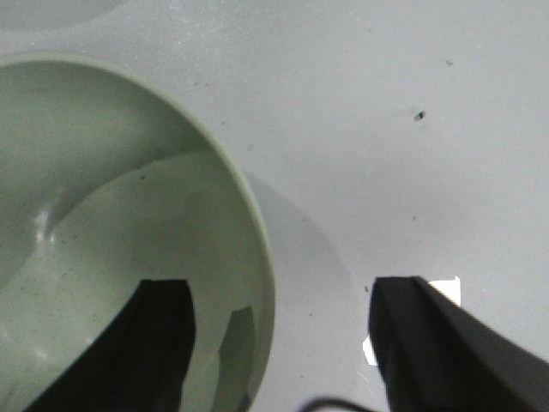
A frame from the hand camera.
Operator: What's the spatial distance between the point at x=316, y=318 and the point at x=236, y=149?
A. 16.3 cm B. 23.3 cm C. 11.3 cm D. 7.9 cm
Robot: D. 7.9 cm
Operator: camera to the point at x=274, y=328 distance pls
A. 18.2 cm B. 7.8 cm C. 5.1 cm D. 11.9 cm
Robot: A. 18.2 cm
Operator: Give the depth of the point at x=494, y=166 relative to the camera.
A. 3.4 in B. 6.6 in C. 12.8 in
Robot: B. 6.6 in
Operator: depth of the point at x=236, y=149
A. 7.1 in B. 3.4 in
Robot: A. 7.1 in
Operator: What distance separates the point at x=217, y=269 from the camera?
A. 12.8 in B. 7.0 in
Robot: B. 7.0 in
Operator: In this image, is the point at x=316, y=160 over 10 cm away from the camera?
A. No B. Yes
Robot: B. Yes
